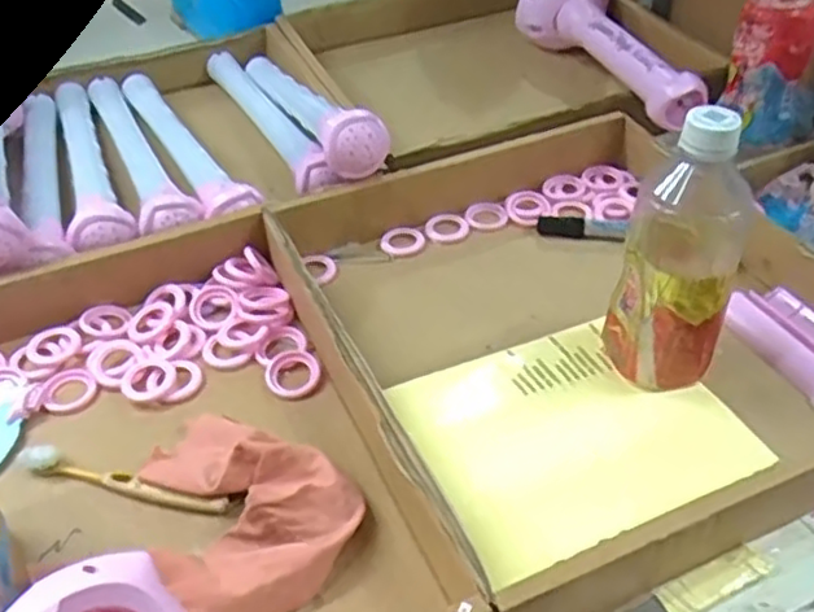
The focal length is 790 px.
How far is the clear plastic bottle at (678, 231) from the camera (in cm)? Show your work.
Opposite edges: (723, 106), (644, 389)
Real size across the line of sight ≈ 18.5 cm
Size in pixels = √((723 - 644)² + (389 - 106)²) = 294 px
Depth = focal length · real size / size in pixels = 790 · 18.5 / 294 = 49.7 cm
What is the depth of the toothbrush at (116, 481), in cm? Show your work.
Opposite edges: (19, 454), (234, 507)
Real size across the line of sight ≈ 13.5 cm
Size in pixels = √((234 - 19)² + (507 - 454)²) = 221 px
Depth = focal length · real size / size in pixels = 790 · 13.5 / 221 = 48.3 cm
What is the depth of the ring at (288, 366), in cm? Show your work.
Opposite edges: (264, 373), (322, 373)
Real size across the line of sight ≈ 4.0 cm
Size in pixels = 322 - 264 = 58 px
Depth = focal length · real size / size in pixels = 790 · 4.0 / 58 = 54.5 cm
